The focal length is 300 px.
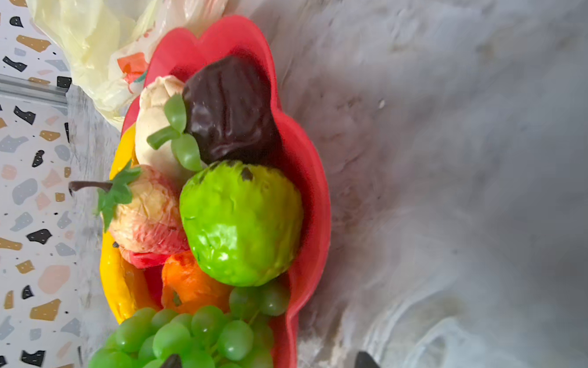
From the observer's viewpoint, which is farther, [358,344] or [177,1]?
[177,1]

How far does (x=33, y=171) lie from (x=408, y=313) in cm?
81.4

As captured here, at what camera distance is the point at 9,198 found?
0.58 meters

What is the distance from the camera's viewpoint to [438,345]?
0.14 meters

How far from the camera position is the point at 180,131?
0.522ft

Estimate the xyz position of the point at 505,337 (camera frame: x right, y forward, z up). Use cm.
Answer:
(8.2, 12.1, -5.7)

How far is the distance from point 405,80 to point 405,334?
11.5cm

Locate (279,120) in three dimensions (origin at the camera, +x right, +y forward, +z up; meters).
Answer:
(-0.007, 0.140, 0.027)

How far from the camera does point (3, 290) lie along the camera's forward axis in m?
0.53

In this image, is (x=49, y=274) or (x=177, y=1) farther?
(x=49, y=274)

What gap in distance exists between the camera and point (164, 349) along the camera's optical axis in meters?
0.13

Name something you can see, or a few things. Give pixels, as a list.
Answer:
- plate (311, 194)

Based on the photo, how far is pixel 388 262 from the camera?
15.2cm

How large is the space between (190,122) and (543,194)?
157mm

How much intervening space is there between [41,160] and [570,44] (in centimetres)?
86.6

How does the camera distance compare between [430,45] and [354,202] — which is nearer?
[430,45]

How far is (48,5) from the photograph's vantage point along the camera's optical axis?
280 millimetres

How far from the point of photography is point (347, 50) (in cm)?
17.5
